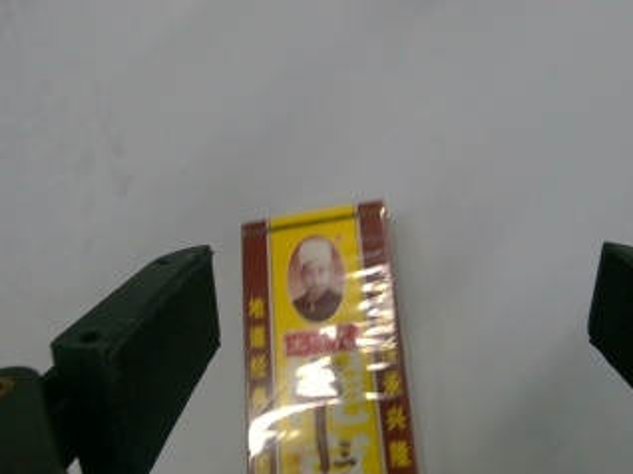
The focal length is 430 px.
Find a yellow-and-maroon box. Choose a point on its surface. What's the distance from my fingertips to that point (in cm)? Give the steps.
Where the fingertips would meet: at (395, 267), depth ≈ 11.4 cm
Yellow-and-maroon box: at (331, 431), depth ≈ 14.7 cm
Ahead = object depth − fingertip depth = 14.7 − 11.4 = 3.3 cm
Right of the fingertips ≈ -1.9 cm
Down from the fingertips ≈ 5.8 cm
Distance = √(ahead² + right² + down²) = √(3.3² + (-1.9)² + 5.8²) = 6.9 cm
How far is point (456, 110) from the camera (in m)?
0.198
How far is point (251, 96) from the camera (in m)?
0.221
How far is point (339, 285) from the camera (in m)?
0.161
